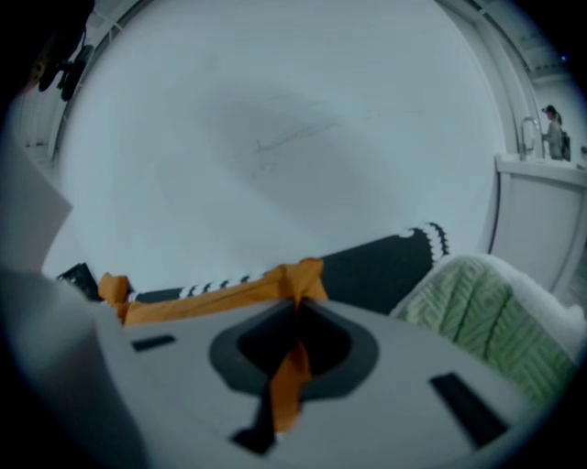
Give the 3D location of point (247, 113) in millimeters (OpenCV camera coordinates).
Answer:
(-111, -264, 245)

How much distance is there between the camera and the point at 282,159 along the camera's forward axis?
0.910ft

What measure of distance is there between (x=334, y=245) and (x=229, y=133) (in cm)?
36.2

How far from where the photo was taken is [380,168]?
27.3 cm

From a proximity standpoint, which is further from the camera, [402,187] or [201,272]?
[201,272]

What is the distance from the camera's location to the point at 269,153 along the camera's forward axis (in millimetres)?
274

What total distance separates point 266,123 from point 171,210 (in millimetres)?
347

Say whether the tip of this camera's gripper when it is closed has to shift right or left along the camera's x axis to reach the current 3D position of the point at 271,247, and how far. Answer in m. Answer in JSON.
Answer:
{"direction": "left", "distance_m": 0.056}

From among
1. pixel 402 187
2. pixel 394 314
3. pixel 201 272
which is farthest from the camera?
pixel 201 272

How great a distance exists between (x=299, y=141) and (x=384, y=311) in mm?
426

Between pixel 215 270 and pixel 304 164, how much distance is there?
1.219 ft

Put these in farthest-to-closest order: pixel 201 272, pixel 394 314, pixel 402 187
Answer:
pixel 201 272 > pixel 402 187 > pixel 394 314

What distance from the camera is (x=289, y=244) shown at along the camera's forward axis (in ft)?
1.084

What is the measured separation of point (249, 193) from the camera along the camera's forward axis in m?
0.300

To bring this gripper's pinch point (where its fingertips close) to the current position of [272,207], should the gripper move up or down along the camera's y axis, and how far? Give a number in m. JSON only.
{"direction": "up", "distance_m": 0.105}

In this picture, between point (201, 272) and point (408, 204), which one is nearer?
point (408, 204)

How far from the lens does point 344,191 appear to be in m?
0.292

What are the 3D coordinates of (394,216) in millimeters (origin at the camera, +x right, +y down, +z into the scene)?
(246, -35, 303)

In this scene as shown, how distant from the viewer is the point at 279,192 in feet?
0.977

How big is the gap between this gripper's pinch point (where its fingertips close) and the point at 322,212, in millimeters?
231

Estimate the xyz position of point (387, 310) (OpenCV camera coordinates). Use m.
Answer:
(0.208, 0.185, 0.256)

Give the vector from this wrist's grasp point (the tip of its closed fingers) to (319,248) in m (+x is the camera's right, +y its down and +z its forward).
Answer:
(0.063, -0.009, 0.224)

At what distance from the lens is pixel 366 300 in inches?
10.70

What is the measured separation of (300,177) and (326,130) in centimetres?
11.9

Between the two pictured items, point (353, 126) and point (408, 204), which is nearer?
point (353, 126)

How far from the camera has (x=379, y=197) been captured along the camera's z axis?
0.959ft

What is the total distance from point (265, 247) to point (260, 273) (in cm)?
7.3
